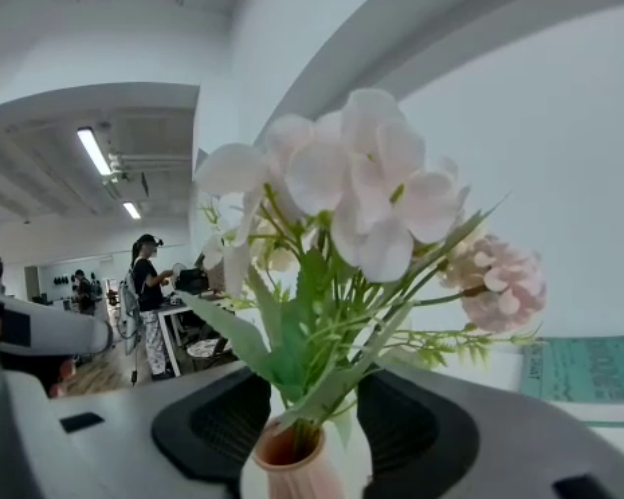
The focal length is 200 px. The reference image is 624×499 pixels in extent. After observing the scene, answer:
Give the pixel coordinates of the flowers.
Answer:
(349, 205)

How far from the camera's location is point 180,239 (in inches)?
199.53

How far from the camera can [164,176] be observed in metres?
3.222

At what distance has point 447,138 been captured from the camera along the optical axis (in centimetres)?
34.1

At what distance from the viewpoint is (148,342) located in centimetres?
157.1

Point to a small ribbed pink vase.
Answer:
[306, 494]

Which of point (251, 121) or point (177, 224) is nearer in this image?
point (251, 121)

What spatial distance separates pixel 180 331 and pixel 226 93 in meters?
2.984

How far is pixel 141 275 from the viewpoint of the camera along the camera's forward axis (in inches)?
64.20

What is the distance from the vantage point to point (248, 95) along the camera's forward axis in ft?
2.479

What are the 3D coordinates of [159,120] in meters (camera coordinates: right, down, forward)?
(-1.983, -1.729, 2.044)

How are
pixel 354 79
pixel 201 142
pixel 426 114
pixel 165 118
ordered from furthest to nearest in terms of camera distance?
pixel 165 118 → pixel 201 142 → pixel 354 79 → pixel 426 114

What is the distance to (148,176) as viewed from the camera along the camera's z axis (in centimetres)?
300.8

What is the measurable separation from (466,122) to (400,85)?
19.3cm

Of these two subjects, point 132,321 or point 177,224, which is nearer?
point 132,321

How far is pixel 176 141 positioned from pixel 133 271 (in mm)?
2129

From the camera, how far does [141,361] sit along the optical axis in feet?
5.423

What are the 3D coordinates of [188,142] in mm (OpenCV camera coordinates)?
(-1895, -1676, 2678)

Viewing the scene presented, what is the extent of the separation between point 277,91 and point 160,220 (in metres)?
5.920
